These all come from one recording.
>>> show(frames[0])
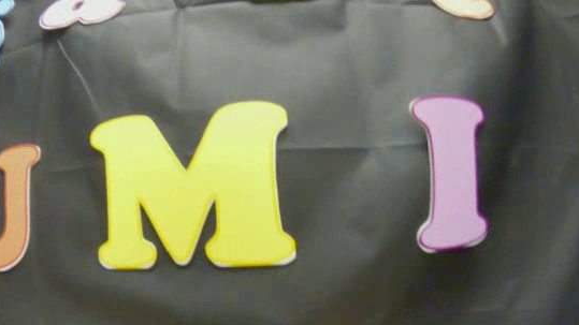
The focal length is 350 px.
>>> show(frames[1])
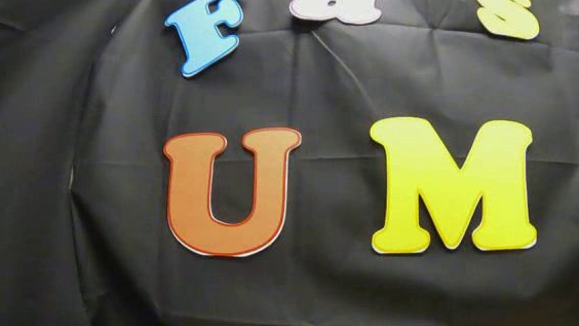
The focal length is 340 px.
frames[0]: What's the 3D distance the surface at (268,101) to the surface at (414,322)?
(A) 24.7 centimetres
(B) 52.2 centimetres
(B) 52.2 centimetres

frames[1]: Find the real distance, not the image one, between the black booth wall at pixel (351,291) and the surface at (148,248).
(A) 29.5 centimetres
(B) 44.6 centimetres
(B) 44.6 centimetres

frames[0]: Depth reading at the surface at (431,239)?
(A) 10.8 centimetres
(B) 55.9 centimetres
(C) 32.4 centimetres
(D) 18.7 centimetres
(B) 55.9 centimetres

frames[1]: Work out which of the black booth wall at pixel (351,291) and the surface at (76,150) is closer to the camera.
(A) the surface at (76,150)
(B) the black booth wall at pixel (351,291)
(B) the black booth wall at pixel (351,291)

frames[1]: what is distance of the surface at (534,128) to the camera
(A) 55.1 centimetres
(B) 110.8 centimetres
(A) 55.1 centimetres

